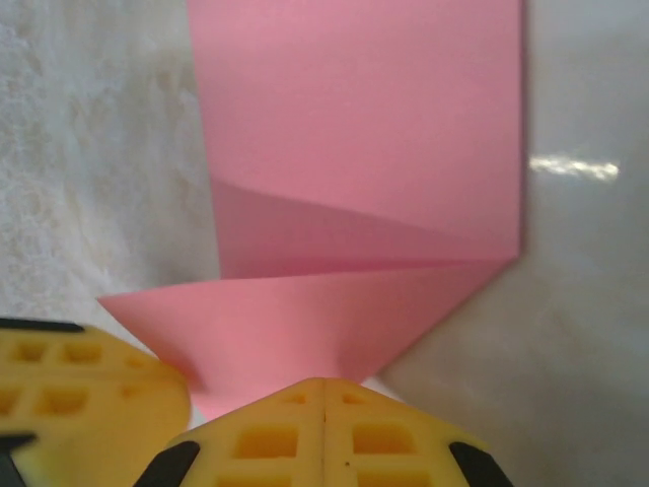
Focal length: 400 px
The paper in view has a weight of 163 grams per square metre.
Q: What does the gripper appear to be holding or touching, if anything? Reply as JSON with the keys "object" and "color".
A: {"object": "folded paper", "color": "pink"}
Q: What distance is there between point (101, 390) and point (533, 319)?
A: Around 100 mm, point to point.
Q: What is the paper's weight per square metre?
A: 163 grams per square metre
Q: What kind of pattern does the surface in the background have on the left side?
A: Mottled, marble-like
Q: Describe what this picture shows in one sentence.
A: A pink sheet of paper with its lower end folded over lies on a pale, shiny marbled surface, with yellow and black gripper fingers at the bottom of the view.
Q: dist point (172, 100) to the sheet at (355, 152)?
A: Roughly 81 mm.
